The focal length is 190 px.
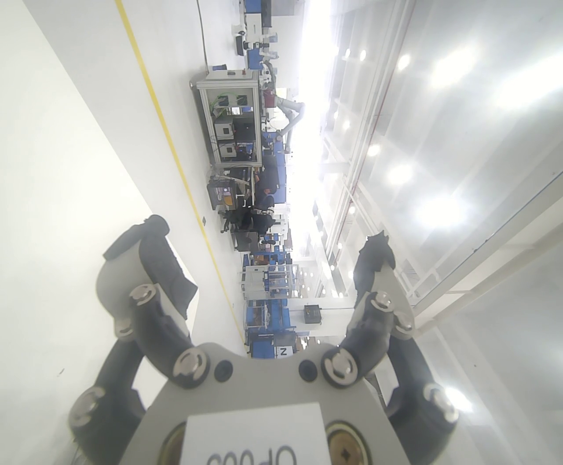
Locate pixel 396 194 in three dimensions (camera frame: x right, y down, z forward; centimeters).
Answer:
(298.8, -85.6, 468.0)

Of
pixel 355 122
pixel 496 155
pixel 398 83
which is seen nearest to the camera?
pixel 496 155

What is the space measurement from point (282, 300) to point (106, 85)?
6.26 meters

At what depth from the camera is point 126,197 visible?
1.558 ft

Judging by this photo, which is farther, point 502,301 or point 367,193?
point 367,193

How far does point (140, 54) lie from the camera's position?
1611 mm

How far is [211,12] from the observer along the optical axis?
333.2cm

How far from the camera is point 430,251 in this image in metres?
4.15

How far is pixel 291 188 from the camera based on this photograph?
5828 mm

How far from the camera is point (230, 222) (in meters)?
4.21

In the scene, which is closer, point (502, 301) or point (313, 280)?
point (502, 301)

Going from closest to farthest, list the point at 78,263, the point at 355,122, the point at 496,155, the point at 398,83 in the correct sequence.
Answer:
the point at 78,263 → the point at 496,155 → the point at 398,83 → the point at 355,122

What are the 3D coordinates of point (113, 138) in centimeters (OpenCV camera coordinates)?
(-105.0, -61.4, 130.8)

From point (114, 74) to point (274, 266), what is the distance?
18.340 ft

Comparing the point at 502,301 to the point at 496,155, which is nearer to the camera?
the point at 496,155

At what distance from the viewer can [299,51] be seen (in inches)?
191.57

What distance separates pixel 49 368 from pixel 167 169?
6.539 feet

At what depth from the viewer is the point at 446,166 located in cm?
349.5

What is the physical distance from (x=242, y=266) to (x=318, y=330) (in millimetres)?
3293

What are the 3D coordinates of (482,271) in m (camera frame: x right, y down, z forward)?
(3.723, 0.713, 3.448)

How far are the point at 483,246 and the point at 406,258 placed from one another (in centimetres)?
172.4

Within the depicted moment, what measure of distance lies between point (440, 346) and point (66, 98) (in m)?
6.52

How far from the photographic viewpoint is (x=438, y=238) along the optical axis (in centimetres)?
390.9
